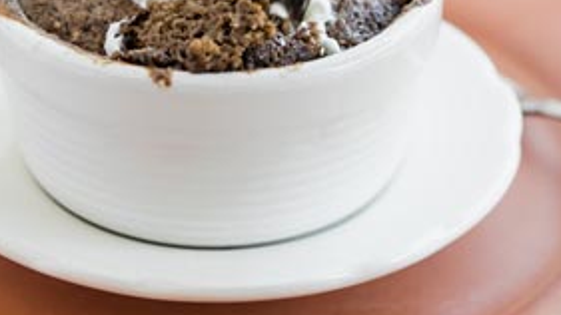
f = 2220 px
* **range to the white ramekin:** 47.3 cm
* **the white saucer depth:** 47.9 cm
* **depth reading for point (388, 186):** 51.4 cm
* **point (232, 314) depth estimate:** 48.5 cm
